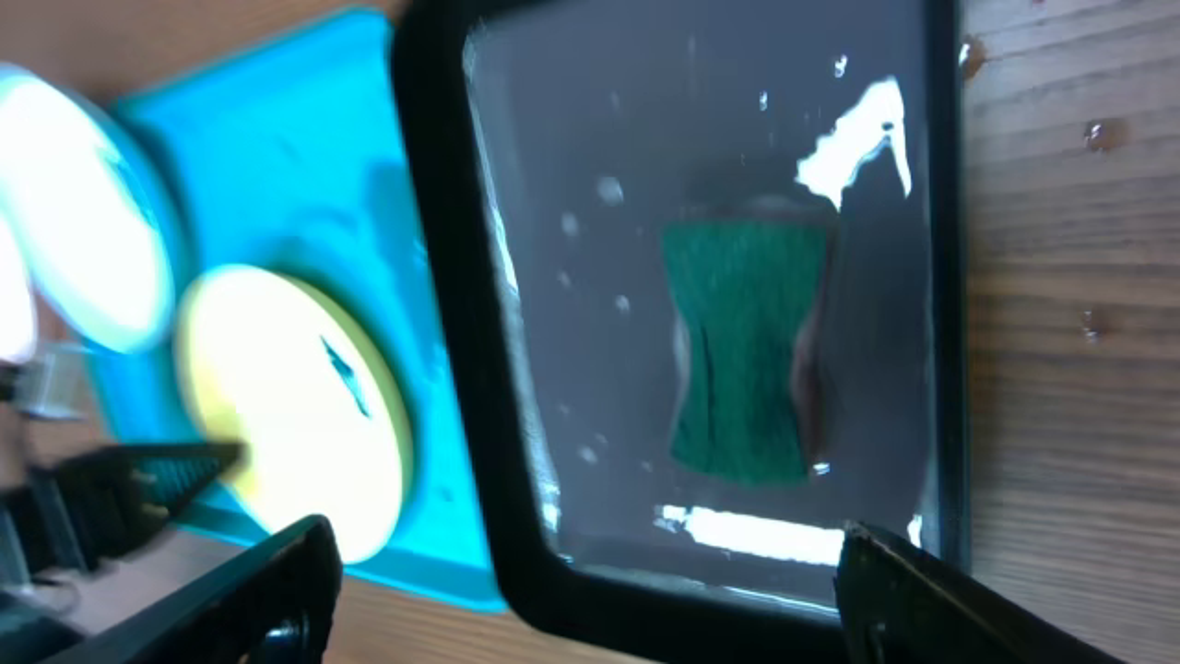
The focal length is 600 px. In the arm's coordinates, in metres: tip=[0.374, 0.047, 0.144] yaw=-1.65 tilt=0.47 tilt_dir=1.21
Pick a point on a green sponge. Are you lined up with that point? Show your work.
Green sponge: pixel (742, 351)
Spot straight below the gripper: (750, 336)
Gap right in the picture: about -0.002 m
Gap up in the picture: about -0.006 m
Picture right, in the arm's axes = (cos(yaw), sin(yaw)) = (cos(-1.65), sin(-1.65)) = (-0.079, -0.997)
Picture up, in the arm's axes = (-sin(yaw), cos(yaw)) = (0.997, -0.079)
Move = gap right * picture right + gap up * picture up = -0.002 * (-0.079, -0.997) + (-0.006) * (0.997, -0.079) = (-0.006, 0.002) m
Target = tip + move = (0.374, 0.047) + (-0.006, 0.002) = (0.368, 0.049) m
Distance to move = sqrt((-0.006)^2 + 0.002^2) = 0.006 m
Lined up (within 0.02 m)? 0.006 < 0.02, so yes
